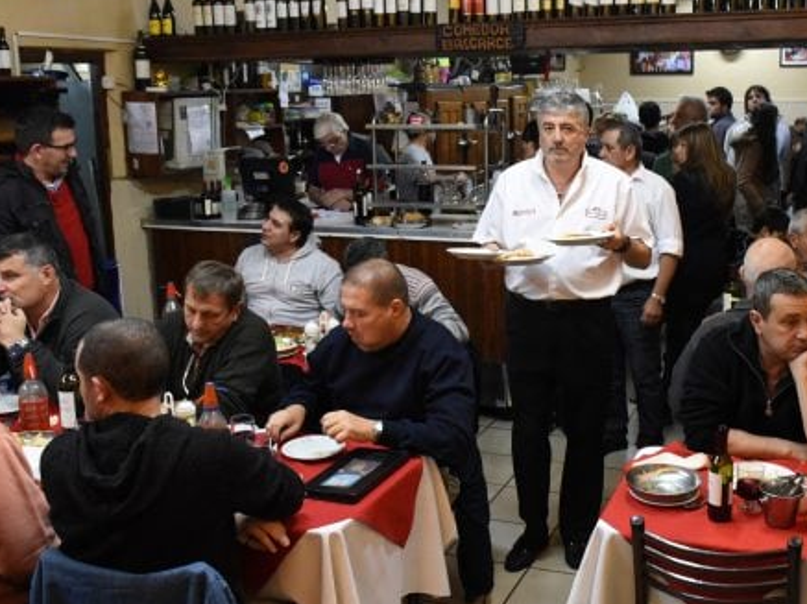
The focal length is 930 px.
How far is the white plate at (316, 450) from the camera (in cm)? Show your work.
Opposite edges: (280, 448), (343, 448)
True span ~ 21.1 cm
Span in the image = 343 - 280 = 63 px
Distance from the camera = focal length * true span / span in the image = 930 * 21.1 / 63 = 311.5 cm
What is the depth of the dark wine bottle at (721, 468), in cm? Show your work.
Opposite edges: (722, 425), (718, 522)
True span ~ 27.1 cm
Span in the image = sqrt((722 - 718)**2 + (522 - 425)**2) = 97 px
Distance from the camera = focal length * true span / span in the image = 930 * 27.1 / 97 = 259.8 cm
